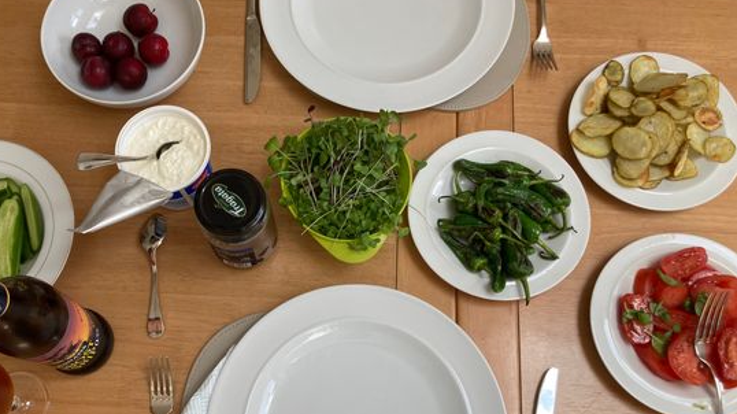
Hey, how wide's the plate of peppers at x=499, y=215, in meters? 0.179 m
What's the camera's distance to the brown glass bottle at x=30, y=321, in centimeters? 65.5 cm
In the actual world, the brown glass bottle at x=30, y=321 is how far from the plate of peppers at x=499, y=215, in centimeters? 43.4 cm
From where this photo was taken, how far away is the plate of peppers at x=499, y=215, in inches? 29.2 in
